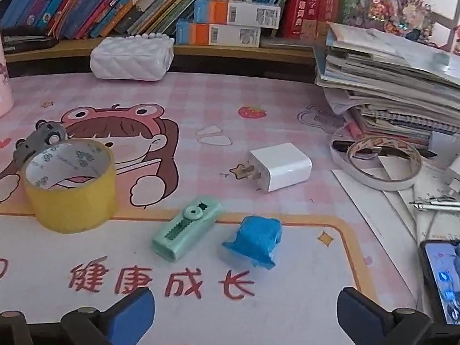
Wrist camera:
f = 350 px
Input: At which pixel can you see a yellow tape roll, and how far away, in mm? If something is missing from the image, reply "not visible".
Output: column 70, row 191, 254 mm
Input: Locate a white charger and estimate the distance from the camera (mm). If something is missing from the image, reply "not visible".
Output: column 280, row 166, 327 mm
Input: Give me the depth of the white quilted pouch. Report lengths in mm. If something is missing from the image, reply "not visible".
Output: Approx. 483 mm.
